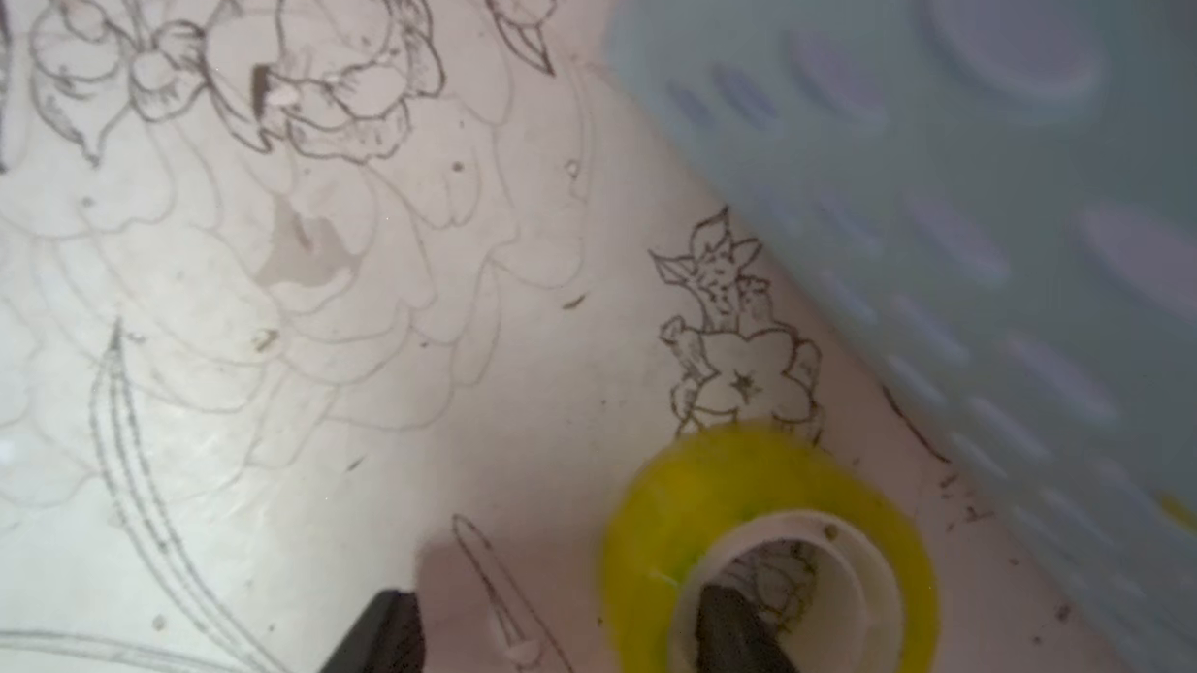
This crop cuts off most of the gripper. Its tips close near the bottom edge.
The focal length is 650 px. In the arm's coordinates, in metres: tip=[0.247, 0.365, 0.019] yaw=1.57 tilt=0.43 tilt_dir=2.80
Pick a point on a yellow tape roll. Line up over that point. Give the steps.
Yellow tape roll: at (737, 486)
Spot straight below the gripper: (551, 591)
Offset right in the picture ≈ 0.027 m
Offset up in the picture ≈ 0.018 m
Picture right, in the arm's axes = (cos(yaw), sin(yaw)) = (cos(1.57), sin(1.57)) = (0.001, 1.000)
Picture up, in the arm's axes = (-sin(yaw), cos(yaw)) = (-1.000, 0.001)
Move = offset right × picture right + offset up × picture up = 0.027 × (0.001, 1.000) + 0.018 × (-1.000, 0.001) = (-0.018, 0.027) m
Target = tip + move = (0.247, 0.365) + (-0.018, 0.027) = (0.229, 0.392) m
Distance to move = √((-0.018)² + 0.027²) = 0.032 m
Lined up before the move (within 0.02 m)? 0.032 ≥ 0.02, so no
